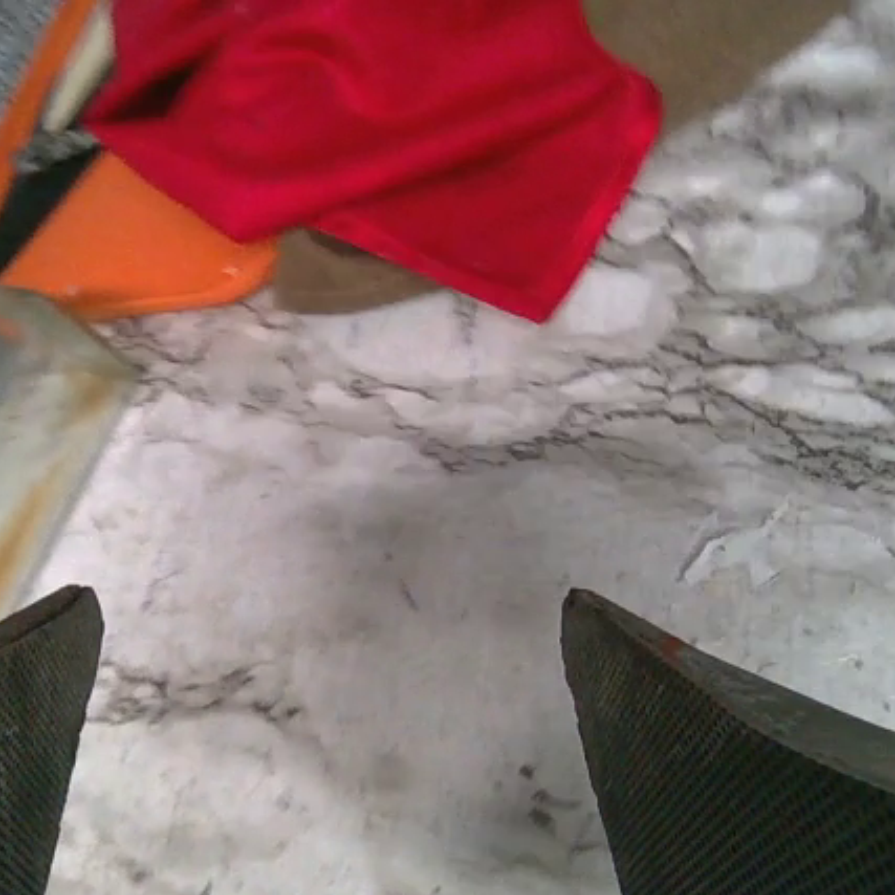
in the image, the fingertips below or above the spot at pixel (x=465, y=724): above
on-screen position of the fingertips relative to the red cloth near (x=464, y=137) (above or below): below
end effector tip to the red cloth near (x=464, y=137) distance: 6 in
